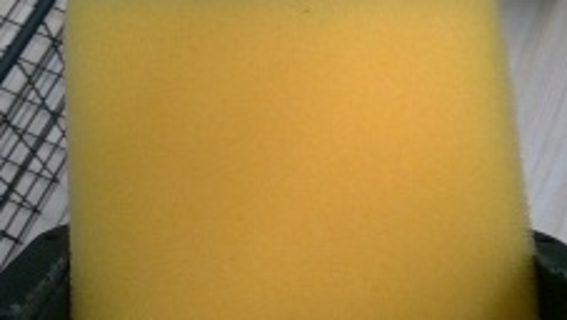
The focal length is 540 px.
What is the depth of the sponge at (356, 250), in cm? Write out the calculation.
True size ≈ 6.9 cm
Edges: (70, 257), (530, 246)
Size in pixels = √((530 - 70)² + (257 - 246)²) = 460 px
Distance from the camera = focal length × true size / size in pixels = 540 × 6.9 / 460 = 8.1 cm
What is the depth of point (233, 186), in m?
0.078
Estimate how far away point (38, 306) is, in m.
0.071
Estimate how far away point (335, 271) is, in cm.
7.8
